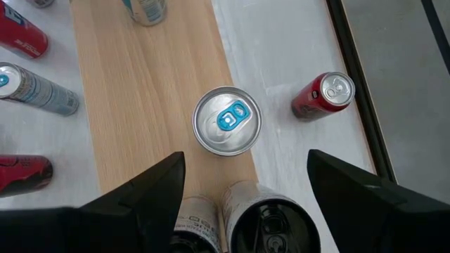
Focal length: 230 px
Because of the silver can at (27, 88), which side of the frame is the safe lane, right or left?
=> right
In the unaltered camera image, is the silver can at (27, 88) to the right or left of the gripper?
=> left
Pulling the red can at (25, 169) toward the side edge of the photo it's farthest from: left or right?
=> right
